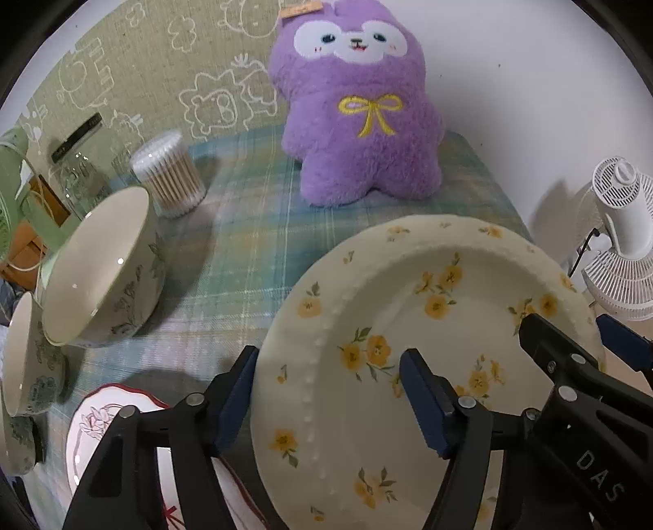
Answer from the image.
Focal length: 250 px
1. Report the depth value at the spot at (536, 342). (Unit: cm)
About 8 cm.
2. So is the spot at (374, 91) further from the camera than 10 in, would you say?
No.
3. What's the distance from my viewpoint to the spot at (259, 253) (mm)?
About 175 mm.
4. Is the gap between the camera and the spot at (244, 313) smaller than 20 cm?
Yes.
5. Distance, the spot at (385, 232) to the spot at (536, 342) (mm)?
About 99 mm.
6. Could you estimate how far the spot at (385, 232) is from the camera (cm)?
About 14 cm.
